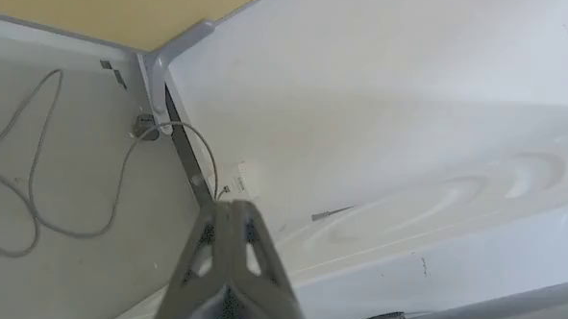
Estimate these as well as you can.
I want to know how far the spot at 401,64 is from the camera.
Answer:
I'd estimate 1.009 metres.
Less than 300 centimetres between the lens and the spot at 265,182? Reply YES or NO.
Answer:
YES
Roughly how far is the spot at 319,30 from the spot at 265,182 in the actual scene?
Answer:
I get 0.367 metres.
